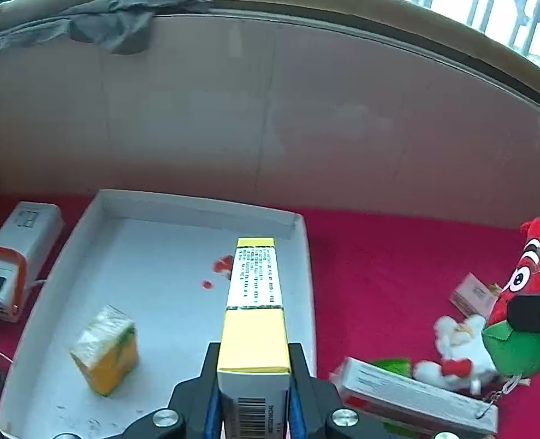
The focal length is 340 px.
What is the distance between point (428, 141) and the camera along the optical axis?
0.426 meters

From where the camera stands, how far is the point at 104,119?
0.364 meters

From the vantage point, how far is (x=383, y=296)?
377mm

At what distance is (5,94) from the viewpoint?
1.009 ft

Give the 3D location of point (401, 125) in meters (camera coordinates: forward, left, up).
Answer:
(0.408, -0.173, 0.128)

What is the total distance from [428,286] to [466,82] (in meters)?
0.281

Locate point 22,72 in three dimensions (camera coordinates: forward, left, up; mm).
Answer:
(297, 293, 192)

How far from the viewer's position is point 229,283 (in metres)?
0.355

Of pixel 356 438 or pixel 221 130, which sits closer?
pixel 356 438

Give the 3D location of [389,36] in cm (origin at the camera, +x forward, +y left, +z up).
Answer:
(36.5, -15.2, 23.8)

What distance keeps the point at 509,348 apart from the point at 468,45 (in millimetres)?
427

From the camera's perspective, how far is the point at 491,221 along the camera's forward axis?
0.534 m

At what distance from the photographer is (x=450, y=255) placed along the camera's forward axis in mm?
455

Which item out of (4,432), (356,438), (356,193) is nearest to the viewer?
(356,438)

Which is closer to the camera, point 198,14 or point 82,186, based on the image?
point 198,14

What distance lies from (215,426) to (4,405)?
236 millimetres

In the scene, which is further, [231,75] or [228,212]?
[228,212]

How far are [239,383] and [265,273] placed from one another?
5.9cm

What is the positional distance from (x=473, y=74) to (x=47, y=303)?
570mm

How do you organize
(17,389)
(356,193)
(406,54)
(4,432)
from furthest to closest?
(356,193)
(406,54)
(17,389)
(4,432)

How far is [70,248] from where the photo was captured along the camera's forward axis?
0.308m

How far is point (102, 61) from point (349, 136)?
312 millimetres

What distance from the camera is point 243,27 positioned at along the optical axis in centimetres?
31.8
